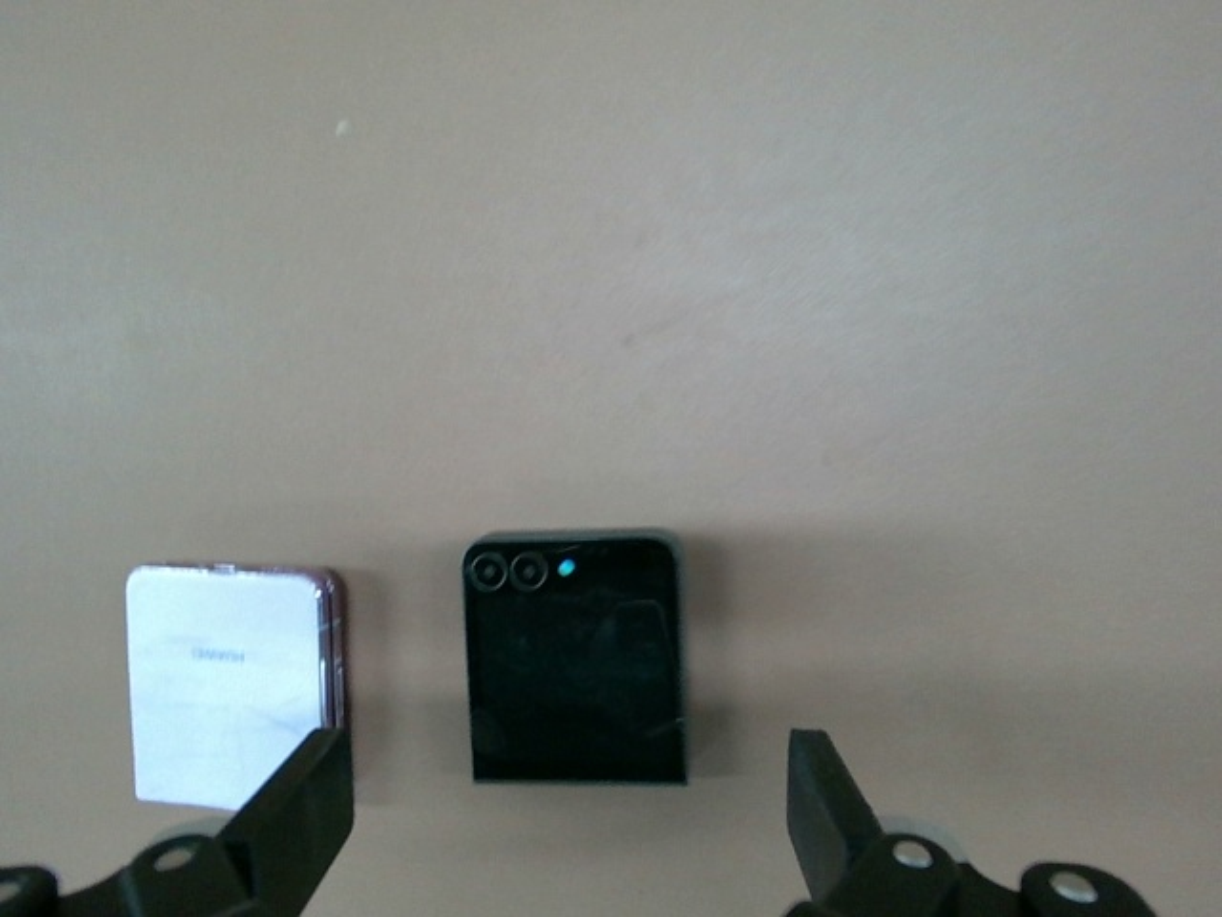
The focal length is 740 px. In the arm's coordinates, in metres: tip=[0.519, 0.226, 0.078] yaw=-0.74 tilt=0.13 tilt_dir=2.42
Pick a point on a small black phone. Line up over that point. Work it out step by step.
Small black phone: pixel (575, 612)
Going straight down, the gripper lands at: (614, 642)
Error right in the image ≈ -0.012 m
Error up in the image ≈ 0.010 m
Image right, in the arm's axes = (cos(yaw), sin(yaw)) = (cos(-0.74), sin(-0.74)) = (0.738, -0.674)
Image up, in the arm's axes = (-sin(yaw), cos(yaw)) = (0.674, 0.738)
Move = error right × image right + error up × image up = -0.012 × (0.738, -0.674) + 0.010 × (0.674, 0.738) = (-0.002, 0.015) m
Goal = tip + move = (0.519, 0.226) + (-0.002, 0.015) = (0.517, 0.241) m
Distance to move = √((-0.002)² + 0.015²) = 0.015 m
Lined up to begin with (within 0.02 m)? 0.015 < 0.02, so yes
